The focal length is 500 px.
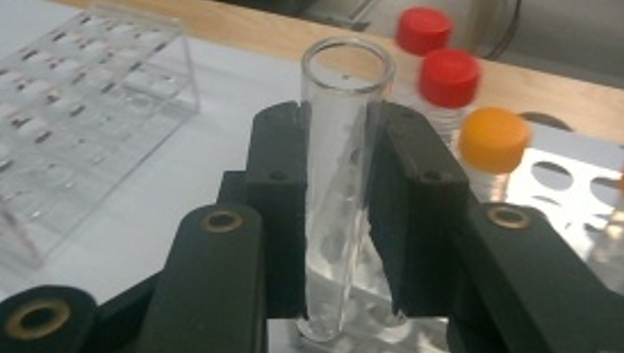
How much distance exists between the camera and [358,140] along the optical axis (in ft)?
0.291

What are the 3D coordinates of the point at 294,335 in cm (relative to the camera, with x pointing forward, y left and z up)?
(24.0, 0.8, -7.6)

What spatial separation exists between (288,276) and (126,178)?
258 millimetres

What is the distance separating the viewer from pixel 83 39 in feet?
1.006

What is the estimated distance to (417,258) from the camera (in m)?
0.085

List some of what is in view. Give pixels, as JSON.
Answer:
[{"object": "clear uncapped tube", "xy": [338, 176]}]

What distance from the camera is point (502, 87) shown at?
0.416 m

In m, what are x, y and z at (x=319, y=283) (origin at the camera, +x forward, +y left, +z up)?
(0.107, -0.002, -0.023)

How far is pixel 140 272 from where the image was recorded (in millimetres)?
269

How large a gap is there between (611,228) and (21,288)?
27.3cm

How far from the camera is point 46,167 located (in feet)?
0.840

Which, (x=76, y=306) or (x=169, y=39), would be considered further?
(x=169, y=39)

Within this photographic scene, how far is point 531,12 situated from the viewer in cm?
186.1

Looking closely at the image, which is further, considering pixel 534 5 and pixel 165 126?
pixel 534 5

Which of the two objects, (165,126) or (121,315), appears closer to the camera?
(121,315)

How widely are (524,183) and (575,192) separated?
20 mm

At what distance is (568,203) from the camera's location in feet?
0.665

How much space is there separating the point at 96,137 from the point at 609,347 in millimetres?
286
